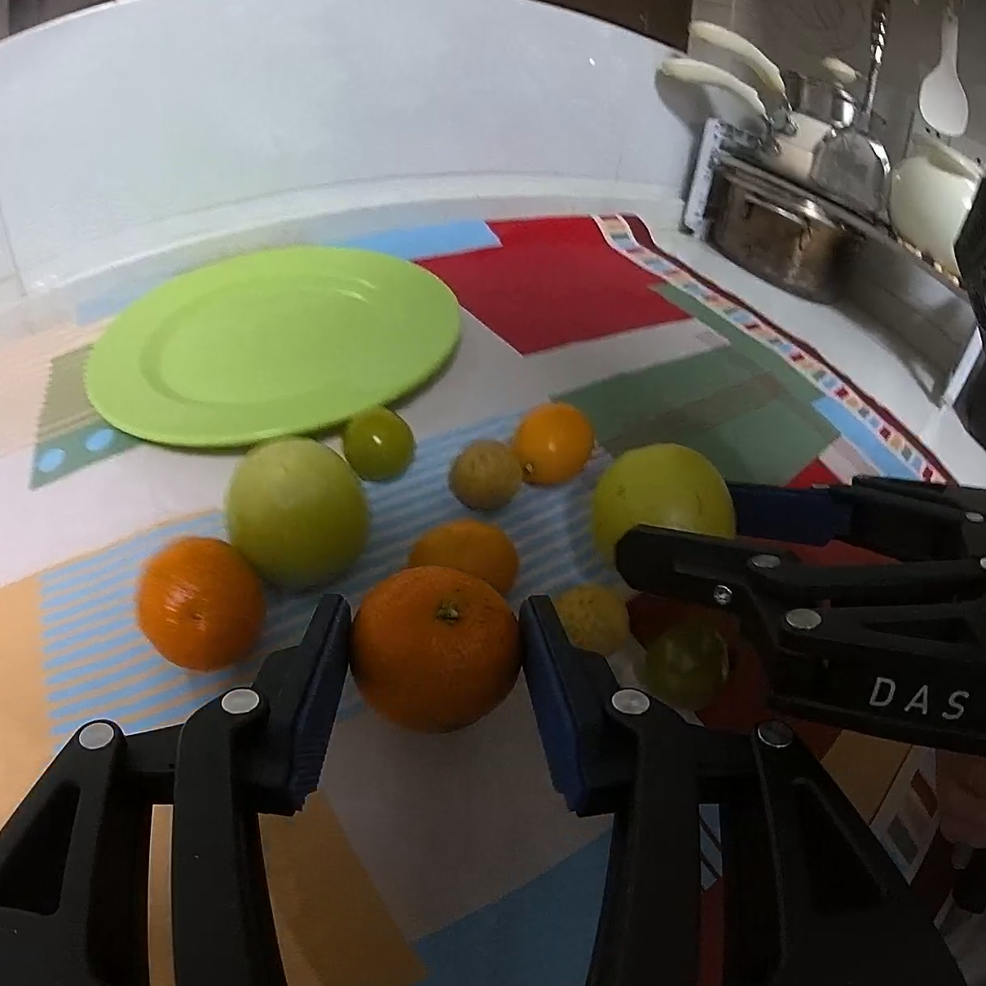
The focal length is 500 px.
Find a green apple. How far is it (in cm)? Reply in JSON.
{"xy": [298, 510], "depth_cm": 14.4}
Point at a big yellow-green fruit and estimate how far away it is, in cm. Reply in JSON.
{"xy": [665, 498], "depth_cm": 13.3}
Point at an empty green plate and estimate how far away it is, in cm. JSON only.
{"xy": [278, 343], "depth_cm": 26.9}
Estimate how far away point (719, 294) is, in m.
0.392
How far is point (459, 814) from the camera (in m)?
0.116
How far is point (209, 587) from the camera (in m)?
0.127
